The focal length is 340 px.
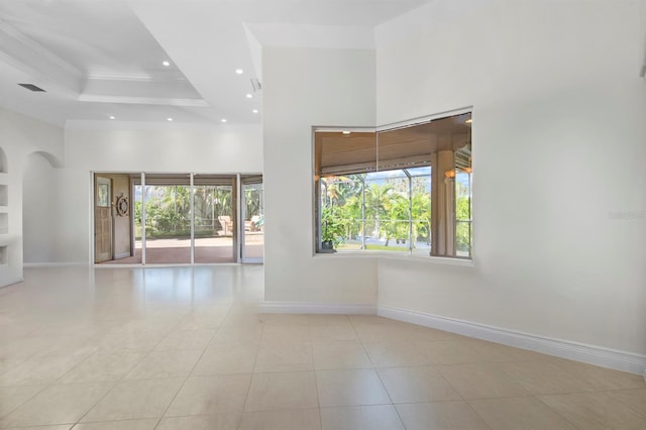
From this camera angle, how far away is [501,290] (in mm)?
3406

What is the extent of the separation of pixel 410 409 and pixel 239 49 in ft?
16.1

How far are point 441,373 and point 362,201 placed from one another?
2431 mm

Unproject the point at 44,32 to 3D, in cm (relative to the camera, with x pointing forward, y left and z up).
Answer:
(531, 437, 286)

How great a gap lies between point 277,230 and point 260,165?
471cm

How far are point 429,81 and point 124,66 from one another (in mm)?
5871

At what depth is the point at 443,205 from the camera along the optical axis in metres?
4.04

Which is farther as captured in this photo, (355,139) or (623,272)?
(355,139)

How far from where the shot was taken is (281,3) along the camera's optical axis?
3859 mm

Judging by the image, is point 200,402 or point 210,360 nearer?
point 200,402

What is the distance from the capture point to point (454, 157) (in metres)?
3.94

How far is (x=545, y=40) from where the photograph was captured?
3.15 meters

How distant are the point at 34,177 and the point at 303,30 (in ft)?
27.5

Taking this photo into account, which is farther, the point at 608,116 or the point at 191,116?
the point at 191,116

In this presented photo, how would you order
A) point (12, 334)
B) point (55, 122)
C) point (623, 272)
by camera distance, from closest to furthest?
point (623, 272), point (12, 334), point (55, 122)

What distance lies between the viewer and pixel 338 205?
4672 millimetres

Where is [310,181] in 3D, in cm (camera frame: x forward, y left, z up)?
(445, 17, 45)

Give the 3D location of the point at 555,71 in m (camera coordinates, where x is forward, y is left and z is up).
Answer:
(3.10, -2.14, 1.32)

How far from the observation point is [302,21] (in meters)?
4.22

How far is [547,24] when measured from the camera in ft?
10.3

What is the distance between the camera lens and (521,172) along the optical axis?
130 inches

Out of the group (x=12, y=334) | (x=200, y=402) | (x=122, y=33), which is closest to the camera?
(x=200, y=402)

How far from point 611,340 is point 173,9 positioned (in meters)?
5.60
